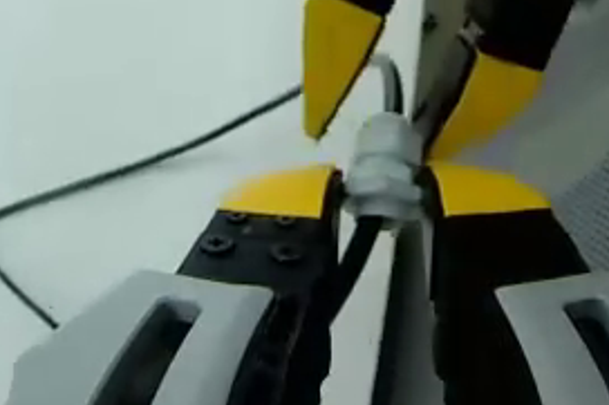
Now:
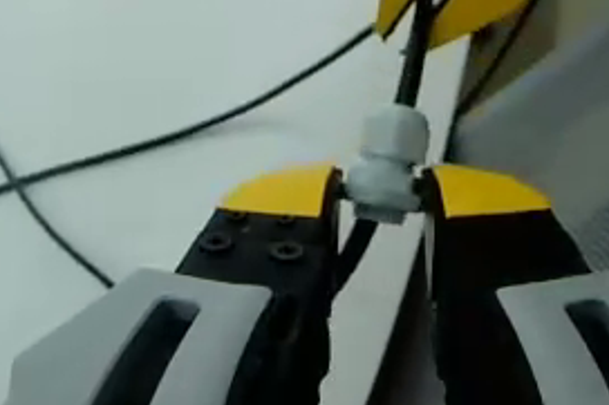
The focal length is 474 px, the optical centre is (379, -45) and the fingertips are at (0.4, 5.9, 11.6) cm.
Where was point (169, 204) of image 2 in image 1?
[118, 241]
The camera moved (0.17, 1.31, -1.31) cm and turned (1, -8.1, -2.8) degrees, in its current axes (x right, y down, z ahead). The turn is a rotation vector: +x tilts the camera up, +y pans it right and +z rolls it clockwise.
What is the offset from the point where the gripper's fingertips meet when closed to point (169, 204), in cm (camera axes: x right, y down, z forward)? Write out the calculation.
In image 1: (118, 241)
Lens distortion: too large to triangulate
Depth by eye ≈ 27.0 cm
Right of the camera ≈ -14.5 cm
Down from the camera ≈ 17.2 cm
Offset = (right, down, depth) - fingertips = (-14.5, 17.2, 27.0) - (0.4, 5.9, 11.6) = (-14.9, 11.3, 15.4) cm
Between the fingers? no
